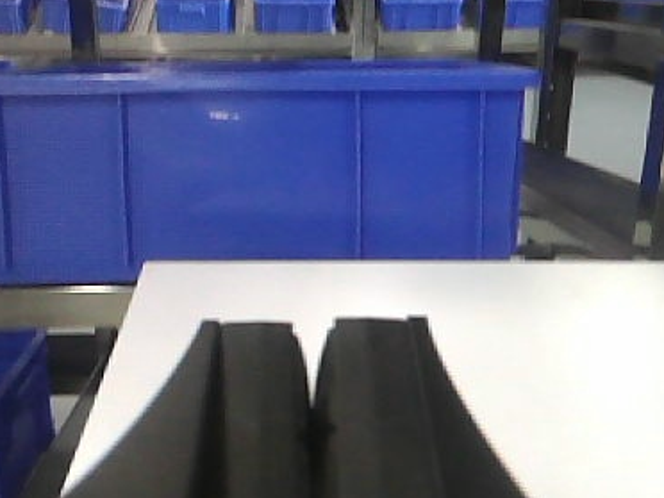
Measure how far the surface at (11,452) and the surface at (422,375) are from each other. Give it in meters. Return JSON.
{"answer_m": 1.083}
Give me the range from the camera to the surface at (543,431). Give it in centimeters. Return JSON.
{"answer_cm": 47.5}
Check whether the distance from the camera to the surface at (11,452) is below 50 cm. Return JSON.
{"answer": false}
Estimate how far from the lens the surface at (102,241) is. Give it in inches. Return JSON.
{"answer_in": 28.0}
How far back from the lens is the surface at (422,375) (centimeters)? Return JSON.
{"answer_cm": 10.2}
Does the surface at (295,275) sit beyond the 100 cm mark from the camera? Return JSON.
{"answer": false}
